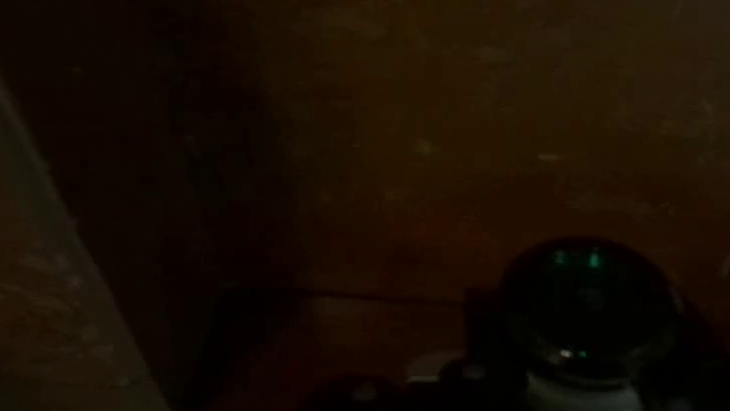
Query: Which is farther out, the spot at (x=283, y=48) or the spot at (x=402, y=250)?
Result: The spot at (x=402, y=250)
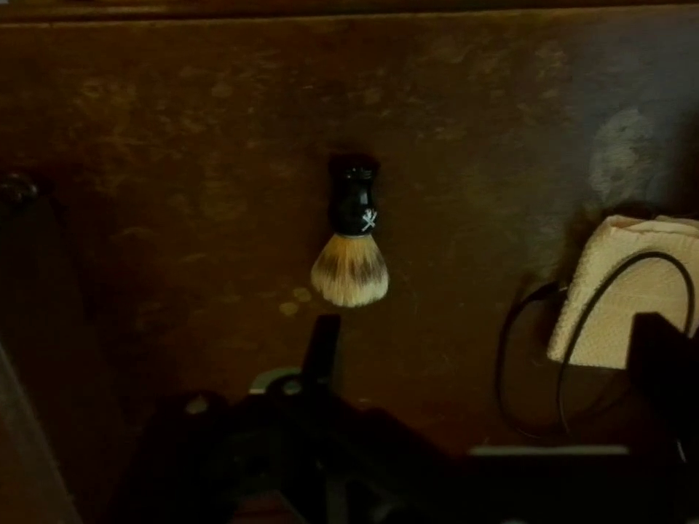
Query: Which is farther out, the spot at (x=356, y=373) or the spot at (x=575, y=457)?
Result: The spot at (x=356, y=373)
